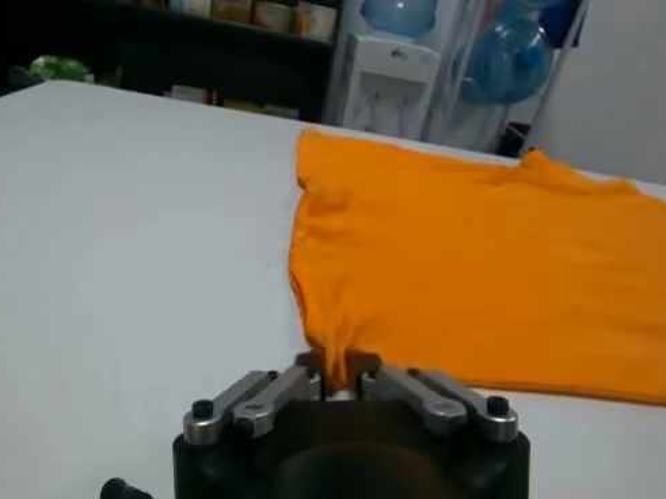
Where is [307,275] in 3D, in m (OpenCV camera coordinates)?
(-0.017, 0.017, 0.286)

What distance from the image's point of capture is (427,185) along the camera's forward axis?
502 millimetres

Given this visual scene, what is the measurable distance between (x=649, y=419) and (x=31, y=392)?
0.297m

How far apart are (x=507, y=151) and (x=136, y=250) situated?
1889 millimetres

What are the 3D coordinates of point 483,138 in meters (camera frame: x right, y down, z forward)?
(0.663, -0.487, 2.016)

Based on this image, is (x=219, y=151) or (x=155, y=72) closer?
(x=219, y=151)

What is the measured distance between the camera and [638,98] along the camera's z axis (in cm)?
198.7

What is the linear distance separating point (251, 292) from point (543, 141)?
2.101m

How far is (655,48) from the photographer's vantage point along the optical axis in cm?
189.7

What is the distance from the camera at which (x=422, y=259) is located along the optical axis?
344mm

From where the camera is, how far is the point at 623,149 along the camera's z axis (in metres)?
2.090

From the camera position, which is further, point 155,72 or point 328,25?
point 155,72

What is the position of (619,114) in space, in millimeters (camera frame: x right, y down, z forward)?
(1250, -589, 2017)

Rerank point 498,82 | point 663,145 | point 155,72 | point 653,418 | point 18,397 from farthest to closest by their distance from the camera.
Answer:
point 663,145, point 155,72, point 498,82, point 653,418, point 18,397

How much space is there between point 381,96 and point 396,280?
1.381 metres

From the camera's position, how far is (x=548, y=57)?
1.499 meters

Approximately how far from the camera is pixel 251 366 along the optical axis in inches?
8.43

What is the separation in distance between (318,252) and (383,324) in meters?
0.082

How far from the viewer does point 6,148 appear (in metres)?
0.379

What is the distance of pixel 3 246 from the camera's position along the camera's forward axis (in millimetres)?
256

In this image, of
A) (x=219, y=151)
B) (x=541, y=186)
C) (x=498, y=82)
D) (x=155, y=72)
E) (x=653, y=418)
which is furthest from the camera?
(x=155, y=72)

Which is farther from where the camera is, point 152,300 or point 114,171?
point 114,171

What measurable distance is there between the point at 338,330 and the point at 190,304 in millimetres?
84
